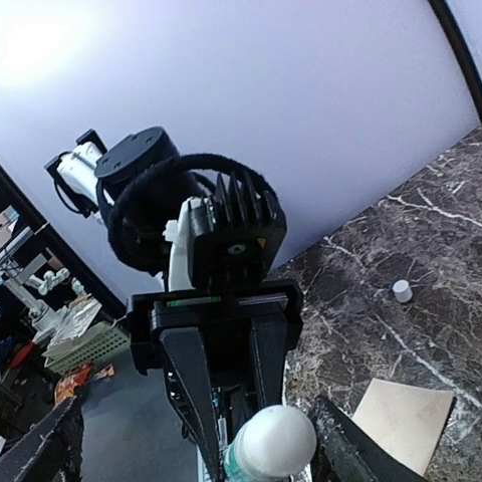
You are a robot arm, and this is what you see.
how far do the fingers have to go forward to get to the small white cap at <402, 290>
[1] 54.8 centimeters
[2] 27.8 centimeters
2

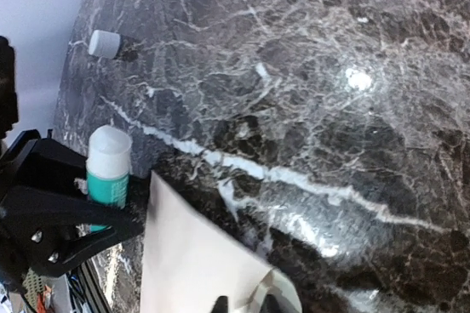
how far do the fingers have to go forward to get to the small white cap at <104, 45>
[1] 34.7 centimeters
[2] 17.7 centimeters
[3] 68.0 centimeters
2

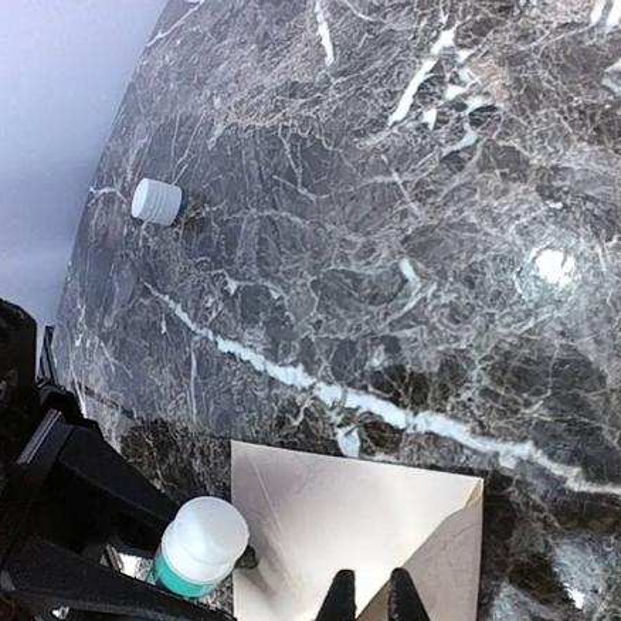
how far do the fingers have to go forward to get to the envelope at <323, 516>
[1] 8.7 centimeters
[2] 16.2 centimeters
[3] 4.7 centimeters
3

